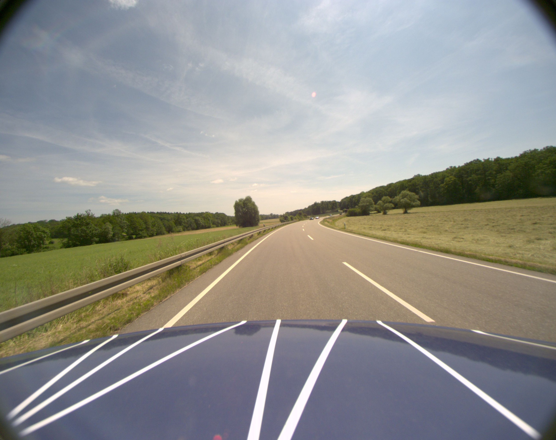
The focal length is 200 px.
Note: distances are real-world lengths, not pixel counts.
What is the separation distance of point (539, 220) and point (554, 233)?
49.7ft

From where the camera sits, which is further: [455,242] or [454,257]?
[455,242]

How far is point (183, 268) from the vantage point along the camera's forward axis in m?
5.57

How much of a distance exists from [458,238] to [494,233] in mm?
5896

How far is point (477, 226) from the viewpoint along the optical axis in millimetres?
23996

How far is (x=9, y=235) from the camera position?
6468cm

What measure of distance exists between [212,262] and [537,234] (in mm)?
24826

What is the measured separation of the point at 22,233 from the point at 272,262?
340ft

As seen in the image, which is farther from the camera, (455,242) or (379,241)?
(455,242)

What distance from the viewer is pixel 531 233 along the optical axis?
16471 mm

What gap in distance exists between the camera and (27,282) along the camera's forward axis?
1051 centimetres

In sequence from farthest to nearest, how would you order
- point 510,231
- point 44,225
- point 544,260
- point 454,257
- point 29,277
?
1. point 44,225
2. point 510,231
3. point 29,277
4. point 544,260
5. point 454,257

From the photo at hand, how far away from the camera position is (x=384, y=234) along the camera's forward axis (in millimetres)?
23280

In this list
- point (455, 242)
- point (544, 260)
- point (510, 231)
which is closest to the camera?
point (544, 260)

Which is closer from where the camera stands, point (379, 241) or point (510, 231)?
point (379, 241)

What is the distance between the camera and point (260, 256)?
8.92 m

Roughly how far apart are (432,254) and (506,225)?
2391cm

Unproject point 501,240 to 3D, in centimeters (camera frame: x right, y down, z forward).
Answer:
(1628, 132, 1431)

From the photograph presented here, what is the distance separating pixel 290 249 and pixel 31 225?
102209 mm

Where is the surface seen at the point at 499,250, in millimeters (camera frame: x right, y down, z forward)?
(13002, 1642, 11509)

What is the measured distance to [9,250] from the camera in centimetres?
6147

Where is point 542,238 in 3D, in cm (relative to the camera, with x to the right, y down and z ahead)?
(1747, 108, 1294)

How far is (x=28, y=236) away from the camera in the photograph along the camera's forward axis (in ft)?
214
